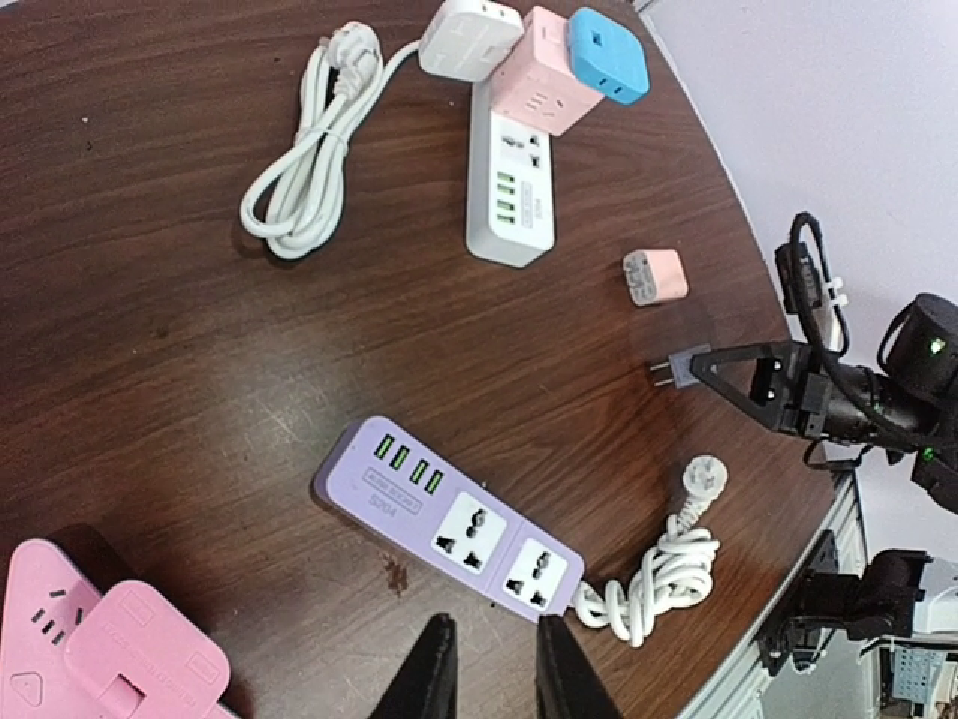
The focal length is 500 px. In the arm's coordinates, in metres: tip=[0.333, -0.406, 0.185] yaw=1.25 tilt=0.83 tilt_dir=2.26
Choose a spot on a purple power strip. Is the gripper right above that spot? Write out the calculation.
Purple power strip: at (449, 516)
Going straight down, the gripper lands at: (324, 548)
Error right in the picture ≈ 0.059 m
Error up in the picture ≈ 0.020 m
Picture right, in the arm's axes = (cos(yaw), sin(yaw)) = (cos(1.25), sin(1.25)) = (0.315, 0.949)
Picture up, in the arm's axes = (-sin(yaw), cos(yaw)) = (-0.949, 0.315)
Move = error right * picture right + error up * picture up = 0.059 * (0.315, 0.949) + 0.020 * (-0.949, 0.315) = (0.000, 0.062) m
New position = tip + move = (0.333, -0.406) + (0.000, 0.062) = (0.333, -0.344) m
Distance to move = sqrt(0.000^2 + 0.062^2) = 0.062 m
Lined up (within 0.02 m)? 0.062 >= 0.02, so no
